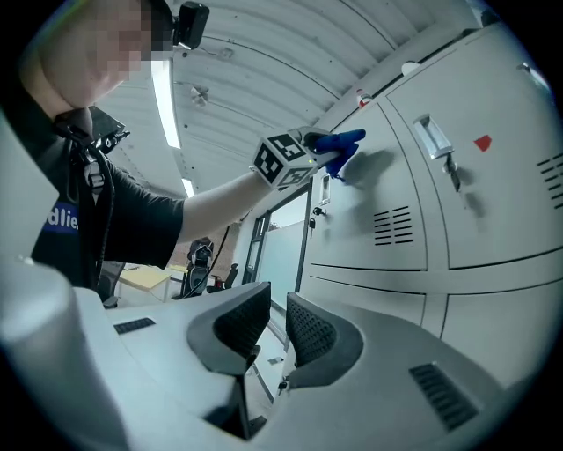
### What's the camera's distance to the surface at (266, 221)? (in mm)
Approx. 3287 millimeters.

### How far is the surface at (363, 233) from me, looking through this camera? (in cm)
Approx. 23 centimeters.

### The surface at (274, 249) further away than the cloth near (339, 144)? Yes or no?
Yes.

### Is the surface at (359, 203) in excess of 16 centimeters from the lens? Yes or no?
Yes.

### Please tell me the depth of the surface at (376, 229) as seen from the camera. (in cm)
Approx. 21 centimeters.

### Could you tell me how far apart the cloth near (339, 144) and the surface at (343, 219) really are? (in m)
Approx. 0.16 meters.

